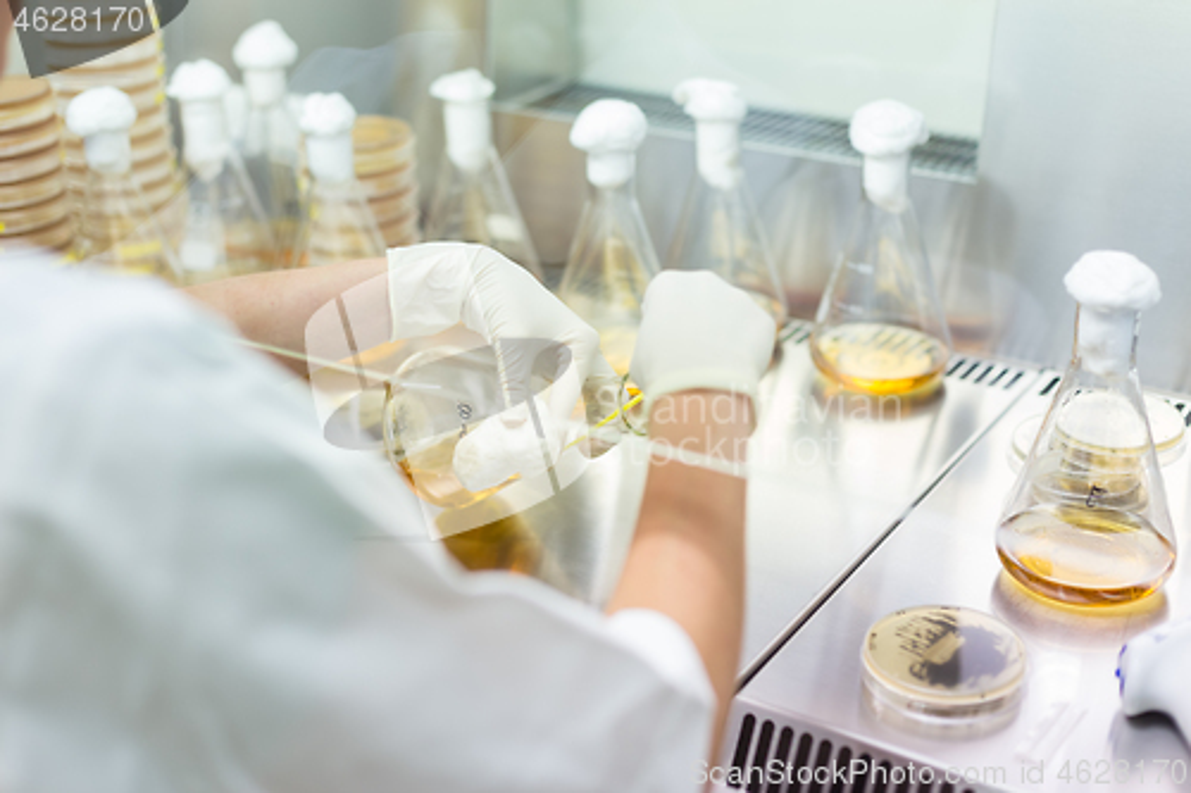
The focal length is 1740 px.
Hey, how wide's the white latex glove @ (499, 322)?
10.0 centimeters
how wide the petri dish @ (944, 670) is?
8.7 centimeters
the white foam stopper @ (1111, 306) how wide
4.8 centimeters
